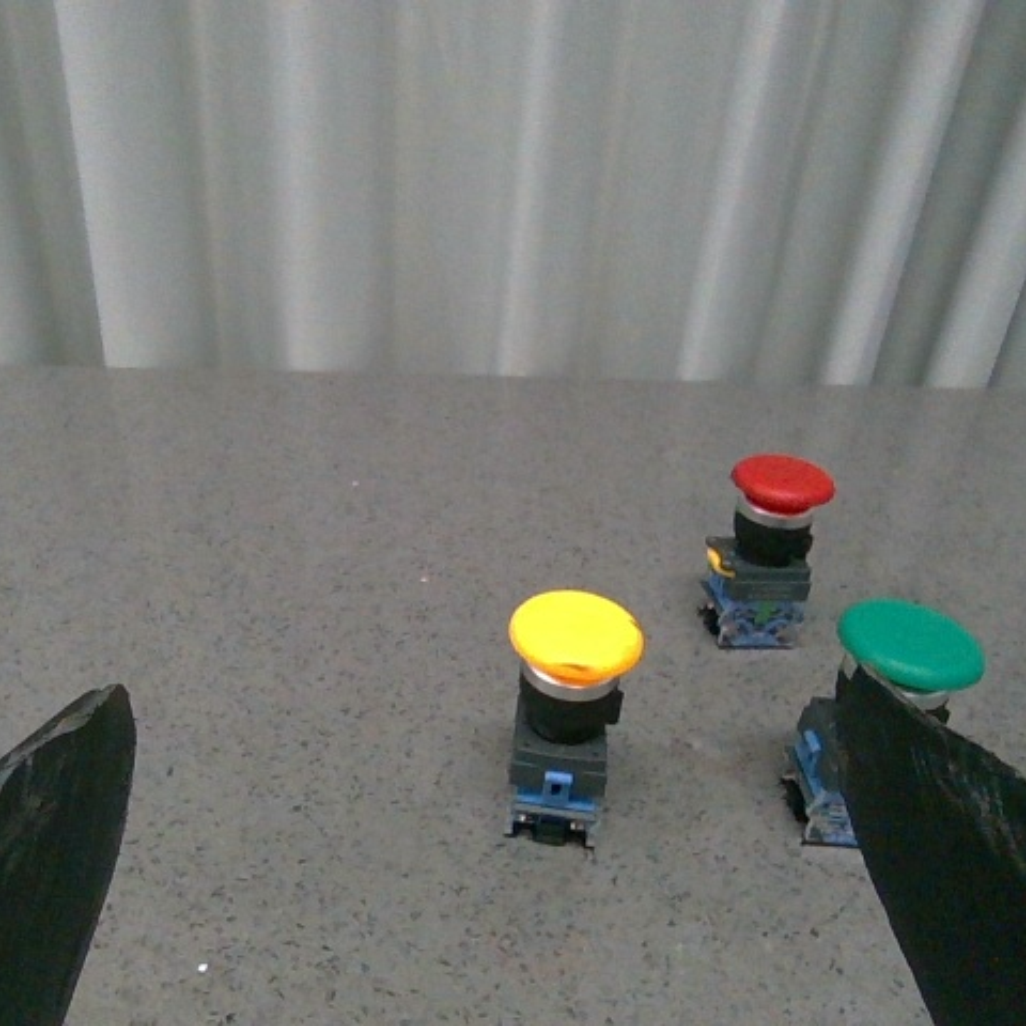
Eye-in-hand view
Distance of the green-capped button @ (909, 642) from the lens?
Answer: 24.4 centimeters
Looking at the red-capped button @ (785, 486), how wide is it?
Answer: 3.6 centimeters
How far should the jaws open to grab the yellow button @ (576, 635)?
Answer: 3.8 centimeters
